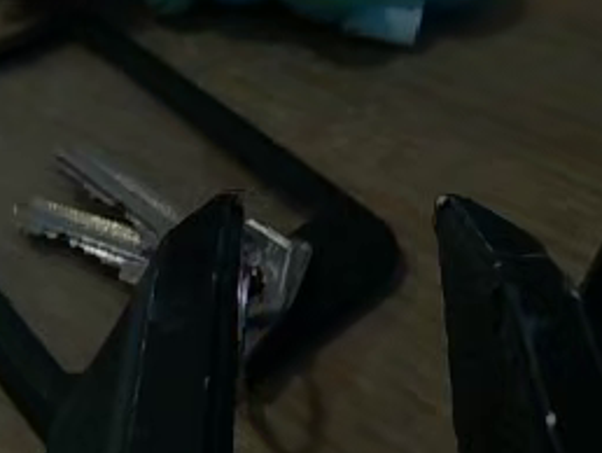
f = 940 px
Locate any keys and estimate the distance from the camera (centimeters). 131,234, 17.1 centimeters
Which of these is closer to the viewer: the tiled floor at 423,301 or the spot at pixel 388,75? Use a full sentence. I can't tell, because I don't see any tiled floor.
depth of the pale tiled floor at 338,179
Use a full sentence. I can't see the pale tiled floor here.
